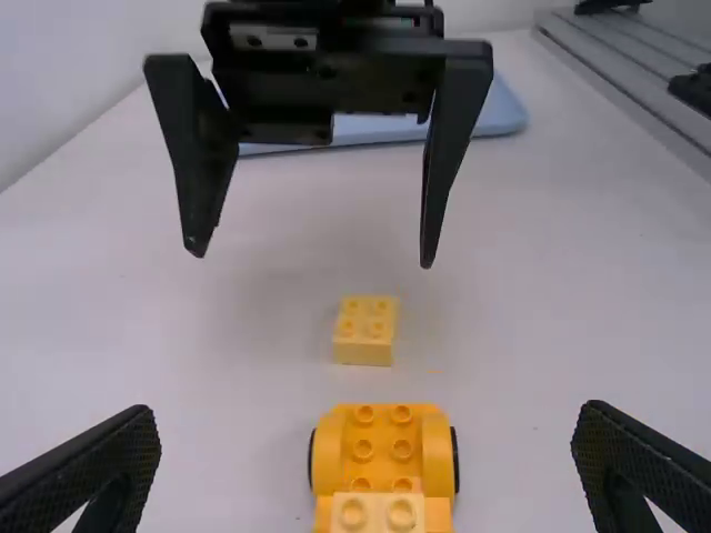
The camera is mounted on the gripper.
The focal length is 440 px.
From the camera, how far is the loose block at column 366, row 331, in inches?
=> 9.2 in
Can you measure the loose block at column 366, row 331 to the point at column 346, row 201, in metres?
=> 0.170 m
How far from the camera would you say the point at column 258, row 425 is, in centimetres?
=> 21.7 cm
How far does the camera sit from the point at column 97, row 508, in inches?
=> 3.2 in
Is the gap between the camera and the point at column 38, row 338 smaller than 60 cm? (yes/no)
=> Yes
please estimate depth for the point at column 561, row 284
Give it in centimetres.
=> 27.6 cm
